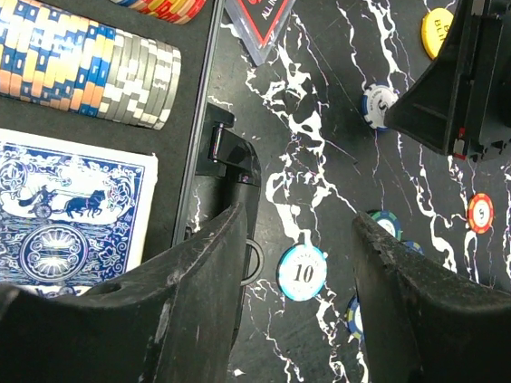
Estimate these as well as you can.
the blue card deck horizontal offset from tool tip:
left by 95 mm
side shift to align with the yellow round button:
right by 123 mm
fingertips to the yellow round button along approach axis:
244 mm
